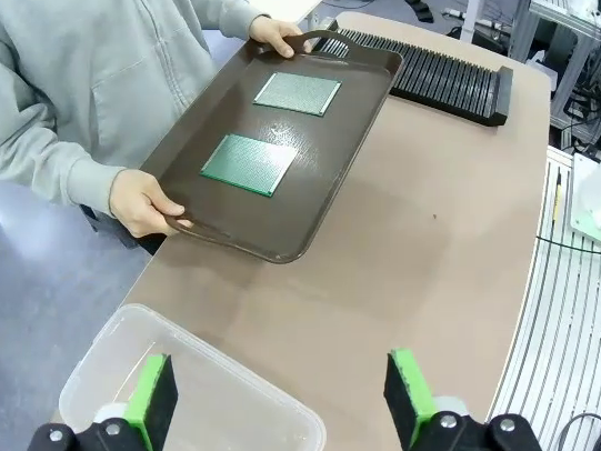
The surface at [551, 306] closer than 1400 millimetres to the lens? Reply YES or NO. YES
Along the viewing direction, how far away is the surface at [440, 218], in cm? 66.2
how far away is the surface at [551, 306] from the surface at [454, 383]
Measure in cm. 34.9
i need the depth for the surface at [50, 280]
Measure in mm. 1624
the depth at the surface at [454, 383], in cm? 52.3
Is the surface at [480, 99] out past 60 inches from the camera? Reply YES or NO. NO
